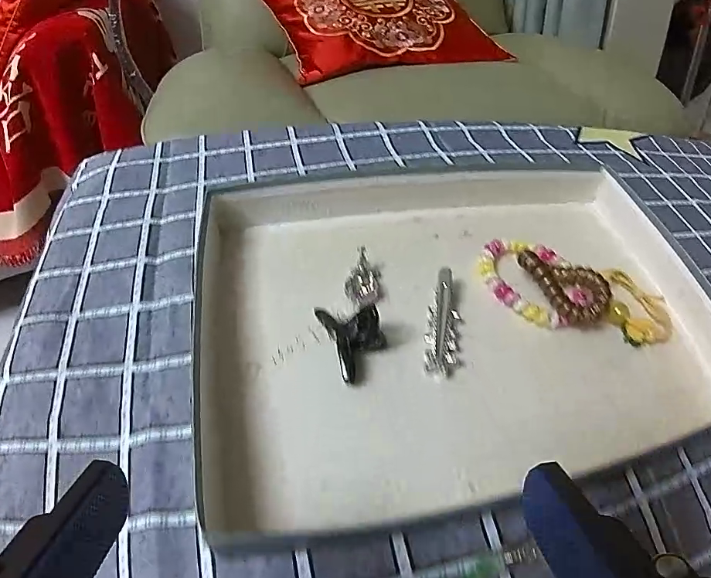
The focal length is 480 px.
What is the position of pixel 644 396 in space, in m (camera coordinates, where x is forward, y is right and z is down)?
(0.218, 0.157, 0.054)

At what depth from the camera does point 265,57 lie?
2.727ft

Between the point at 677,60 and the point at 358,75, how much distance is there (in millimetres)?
1404

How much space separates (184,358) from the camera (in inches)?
9.20

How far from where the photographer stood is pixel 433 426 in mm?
207

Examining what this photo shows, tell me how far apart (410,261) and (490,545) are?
0.166 meters

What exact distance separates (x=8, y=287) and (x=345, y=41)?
1.011 meters

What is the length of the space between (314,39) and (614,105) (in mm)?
548

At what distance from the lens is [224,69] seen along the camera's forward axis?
0.688m

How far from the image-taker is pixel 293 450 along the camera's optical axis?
19.7 centimetres

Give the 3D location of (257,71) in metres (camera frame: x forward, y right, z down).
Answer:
(0.719, -0.155, -0.362)

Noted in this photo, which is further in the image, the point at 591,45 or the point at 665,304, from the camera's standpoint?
the point at 591,45

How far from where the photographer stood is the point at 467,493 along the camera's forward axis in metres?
0.185

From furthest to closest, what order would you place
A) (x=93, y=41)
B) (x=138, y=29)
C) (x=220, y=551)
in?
1. (x=138, y=29)
2. (x=93, y=41)
3. (x=220, y=551)

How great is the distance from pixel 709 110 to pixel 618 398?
7.645 ft

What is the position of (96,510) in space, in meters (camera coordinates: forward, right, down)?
(0.080, -0.053, 0.045)

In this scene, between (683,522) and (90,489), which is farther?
(683,522)

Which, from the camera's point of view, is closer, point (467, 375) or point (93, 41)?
point (467, 375)

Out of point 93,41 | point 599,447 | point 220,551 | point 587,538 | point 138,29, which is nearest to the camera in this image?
point 587,538

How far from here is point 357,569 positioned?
0.163 meters

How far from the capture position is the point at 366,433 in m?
0.204

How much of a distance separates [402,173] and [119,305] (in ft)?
0.635

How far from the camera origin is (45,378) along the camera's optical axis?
0.704ft
